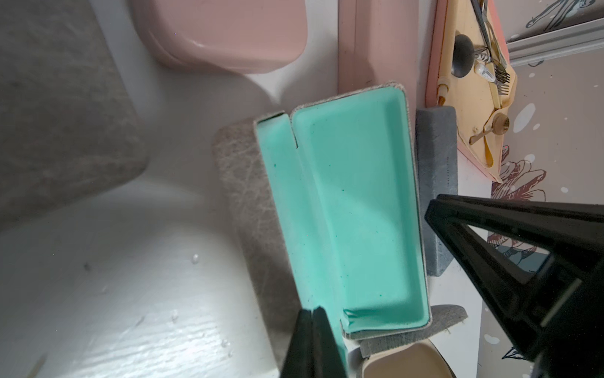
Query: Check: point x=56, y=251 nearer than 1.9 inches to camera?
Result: No.
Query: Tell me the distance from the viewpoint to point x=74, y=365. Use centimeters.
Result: 9.6
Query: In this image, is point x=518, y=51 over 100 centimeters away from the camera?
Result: No.
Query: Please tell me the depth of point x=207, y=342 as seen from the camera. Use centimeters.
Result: 12.7
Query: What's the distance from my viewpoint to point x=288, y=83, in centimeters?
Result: 15.0
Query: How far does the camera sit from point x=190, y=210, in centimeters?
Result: 11.6
